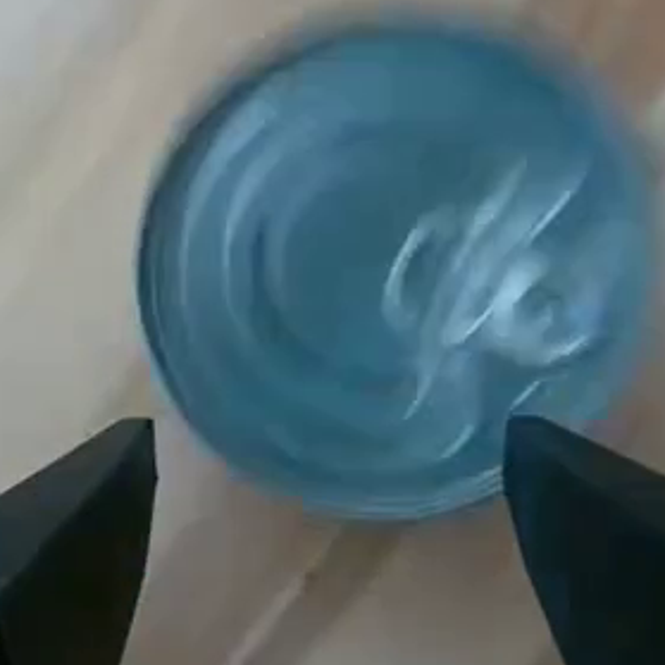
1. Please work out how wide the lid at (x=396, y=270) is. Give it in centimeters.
Approximately 8.6 centimeters.
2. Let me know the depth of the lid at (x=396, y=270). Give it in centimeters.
Approximately 13.2 centimeters.
